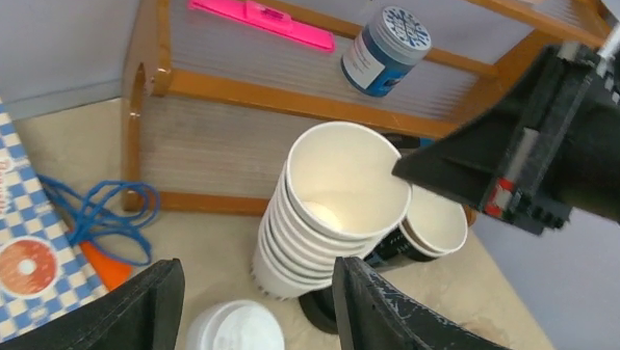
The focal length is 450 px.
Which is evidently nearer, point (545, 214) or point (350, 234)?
point (545, 214)

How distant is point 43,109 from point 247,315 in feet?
1.003

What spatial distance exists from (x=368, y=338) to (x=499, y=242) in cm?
68.5

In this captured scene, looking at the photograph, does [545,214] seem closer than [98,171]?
Yes

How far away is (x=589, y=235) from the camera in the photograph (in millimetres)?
637

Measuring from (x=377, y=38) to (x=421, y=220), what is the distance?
18.8 centimetres

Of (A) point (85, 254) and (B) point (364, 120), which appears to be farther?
(B) point (364, 120)

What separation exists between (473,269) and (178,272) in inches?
24.22

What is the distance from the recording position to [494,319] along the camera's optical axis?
0.643 m

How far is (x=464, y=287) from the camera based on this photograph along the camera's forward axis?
25.30 inches

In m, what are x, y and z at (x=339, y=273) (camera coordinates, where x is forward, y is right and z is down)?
(0.148, 0.010, 0.033)

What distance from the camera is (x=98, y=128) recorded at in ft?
1.562

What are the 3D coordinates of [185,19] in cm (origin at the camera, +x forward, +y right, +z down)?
(40.3, -11.3, -14.1)

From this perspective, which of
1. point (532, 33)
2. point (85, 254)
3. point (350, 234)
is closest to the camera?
point (350, 234)

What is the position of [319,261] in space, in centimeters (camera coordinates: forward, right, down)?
(32.1, 0.7, 6.2)

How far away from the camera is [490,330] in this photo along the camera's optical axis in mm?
628

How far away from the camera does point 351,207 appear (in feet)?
1.149

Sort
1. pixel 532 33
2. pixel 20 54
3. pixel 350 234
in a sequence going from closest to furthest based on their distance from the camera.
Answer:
1. pixel 350 234
2. pixel 20 54
3. pixel 532 33

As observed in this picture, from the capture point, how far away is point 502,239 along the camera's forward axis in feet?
2.356

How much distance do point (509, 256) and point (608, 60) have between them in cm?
55.1

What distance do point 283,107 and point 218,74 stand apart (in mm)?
64

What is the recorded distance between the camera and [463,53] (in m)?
0.642

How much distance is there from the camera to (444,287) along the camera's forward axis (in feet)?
2.046
